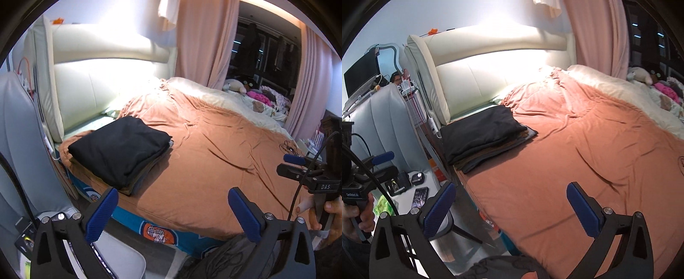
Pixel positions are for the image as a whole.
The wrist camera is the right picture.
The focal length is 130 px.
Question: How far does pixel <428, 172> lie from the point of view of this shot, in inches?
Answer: 22.1 inches

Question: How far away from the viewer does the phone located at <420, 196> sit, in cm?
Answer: 44.7 centimetres

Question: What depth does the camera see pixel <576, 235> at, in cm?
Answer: 25.4 centimetres

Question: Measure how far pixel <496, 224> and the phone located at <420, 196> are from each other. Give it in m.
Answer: 0.369 metres

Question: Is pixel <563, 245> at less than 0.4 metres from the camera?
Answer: yes

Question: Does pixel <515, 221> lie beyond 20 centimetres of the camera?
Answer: yes

